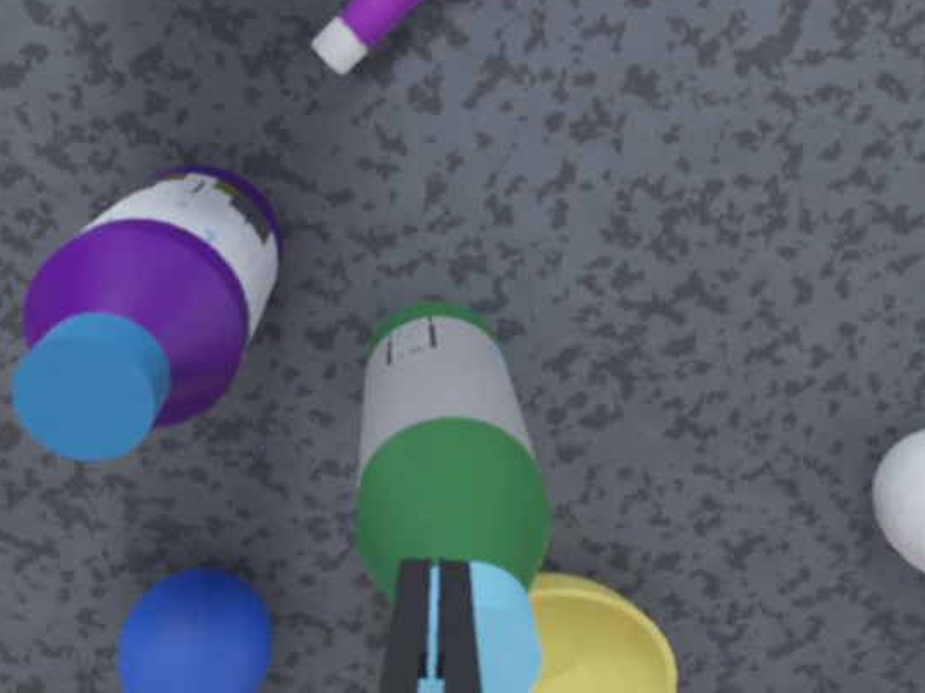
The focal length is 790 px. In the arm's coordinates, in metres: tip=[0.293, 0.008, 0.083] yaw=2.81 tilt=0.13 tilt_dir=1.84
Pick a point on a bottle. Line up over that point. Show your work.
Bottle: pixel (453, 480)
Where the gripper would land: (411, 269)
Offset right in the picture ≈ 0.007 m
Offset up in the picture ≈ -0.017 m
Picture right, in the arm's axes = (cos(yaw), sin(yaw)) = (cos(2.81), sin(2.81)) = (-0.946, 0.326)
Picture up, in the arm's axes = (-sin(yaw), cos(yaw)) = (-0.326, -0.946)
Move = offset right * picture right + offset up * picture up = 0.007 * (-0.946, 0.326) + (-0.017) * (-0.326, -0.946) = (-0.001, 0.018) m
Target = tip + move = (0.293, 0.008) + (-0.001, 0.018) = (0.292, 0.026) m
Length of the move = sqrt((-0.001)^2 + 0.018^2) = 0.018 m
Lined up already (within 0.02 m)? 0.018 < 0.02, so yes
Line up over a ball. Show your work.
Ball: pixel (196, 637)
Where the gripper would land: (411, 269)
Offset right in the picture ≈ -0.075 m
Offset up in the picture ≈ -0.122 m
Picture right, in the arm's axes = (cos(yaw), sin(yaw)) = (cos(2.81), sin(2.81)) = (-0.946, 0.326)
Picture up, in the arm's axes = (-sin(yaw), cos(yaw)) = (-0.326, -0.946)
Move = offset right * picture right + offset up * picture up = -0.075 * (-0.946, 0.326) + (-0.122) * (-0.326, -0.946) = (0.111, 0.091) m
Target = tip + move = (0.293, 0.008) + (0.111, 0.091) = (0.404, 0.099) m
Length of the move = sqrt(0.111^2 + 0.091^2) = 0.144 m
Lined up already (within 0.02 m)? 0.144 >= 0.02, so no
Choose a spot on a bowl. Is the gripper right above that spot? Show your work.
Bowl: pixel (595, 640)
Where the gripper would land: (411, 269)
Offset right in the picture ≈ 0.081 m
Offset up in the picture ≈ -0.166 m
Picture right, in the arm's axes = (cos(yaw), sin(yaw)) = (cos(2.81), sin(2.81)) = (-0.946, 0.326)
Picture up, in the arm's axes = (-sin(yaw), cos(yaw)) = (-0.326, -0.946)
Move = offset right * picture right + offset up * picture up = 0.081 * (-0.946, 0.326) + (-0.166) * (-0.326, -0.946) = (-0.023, 0.183) m
Target = tip + move = (0.293, 0.008) + (-0.023, 0.183) = (0.270, 0.191) m
Length of the move = sqrt((-0.023)^2 + 0.183^2) = 0.184 m
Lined up (within 0.02 m)? 0.184 >= 0.02, so no
